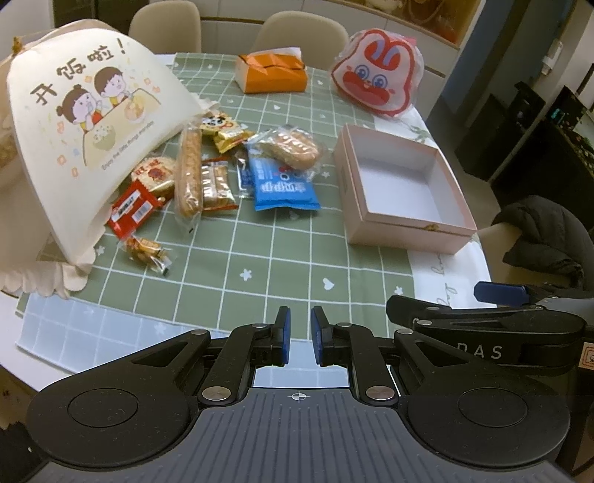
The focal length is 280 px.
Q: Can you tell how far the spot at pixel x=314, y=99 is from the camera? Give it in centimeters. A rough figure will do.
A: The camera is 59 centimeters from the spot at pixel x=314, y=99.
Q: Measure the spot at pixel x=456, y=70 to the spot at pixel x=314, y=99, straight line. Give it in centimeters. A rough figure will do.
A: It comes to 328 centimeters.
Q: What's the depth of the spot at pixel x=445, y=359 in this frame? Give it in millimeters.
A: Depth: 74 millimeters.
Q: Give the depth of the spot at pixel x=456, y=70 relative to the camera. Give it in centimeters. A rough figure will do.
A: Estimated at 253 centimeters.
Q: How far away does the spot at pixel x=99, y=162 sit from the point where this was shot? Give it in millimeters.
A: About 291 millimeters from the camera.
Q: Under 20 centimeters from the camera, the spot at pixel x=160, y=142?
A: nope
